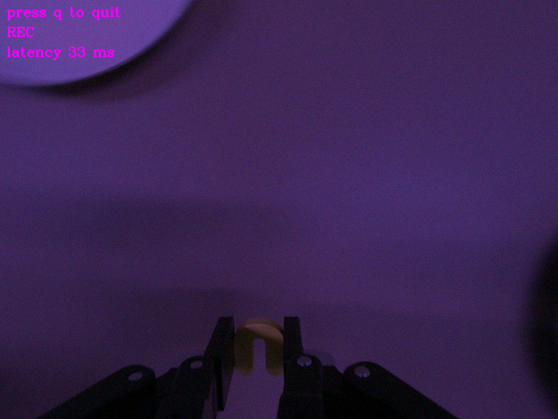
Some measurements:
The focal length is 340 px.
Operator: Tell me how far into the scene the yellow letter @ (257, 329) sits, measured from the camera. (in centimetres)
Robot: Somewhere near 14.8cm.
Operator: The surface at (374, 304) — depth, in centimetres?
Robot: Around 22.4cm.
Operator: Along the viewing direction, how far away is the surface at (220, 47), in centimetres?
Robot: 22.3cm.
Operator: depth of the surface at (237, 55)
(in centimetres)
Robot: 22.3cm from the camera.
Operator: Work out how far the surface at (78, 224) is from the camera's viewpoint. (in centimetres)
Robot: It's about 22.1cm away.
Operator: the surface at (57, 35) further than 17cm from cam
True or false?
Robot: True
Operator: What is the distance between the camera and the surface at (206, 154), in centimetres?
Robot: About 22.3cm from the camera.
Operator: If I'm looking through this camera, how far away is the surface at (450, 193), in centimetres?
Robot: About 22.5cm from the camera.
